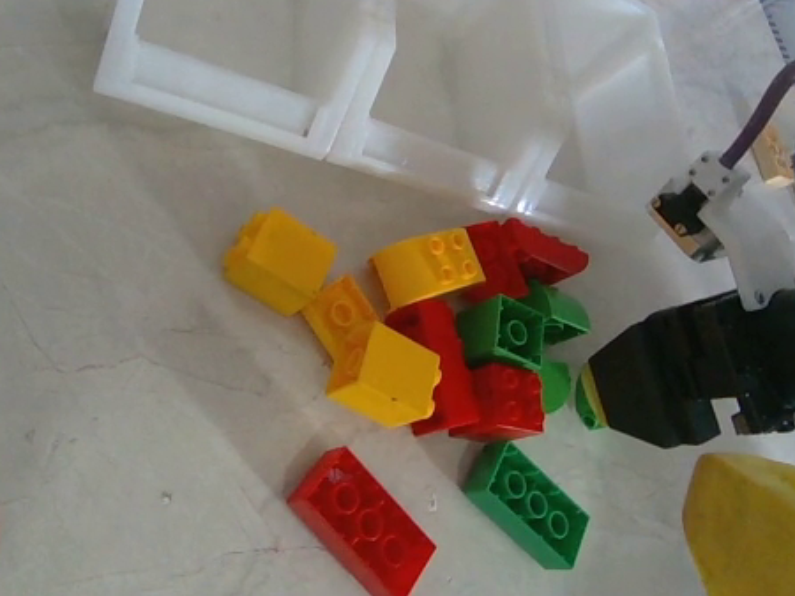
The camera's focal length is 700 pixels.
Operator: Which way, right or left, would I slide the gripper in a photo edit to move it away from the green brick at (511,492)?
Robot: Left
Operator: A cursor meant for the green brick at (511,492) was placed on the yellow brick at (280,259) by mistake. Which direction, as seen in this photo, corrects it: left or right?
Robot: Right
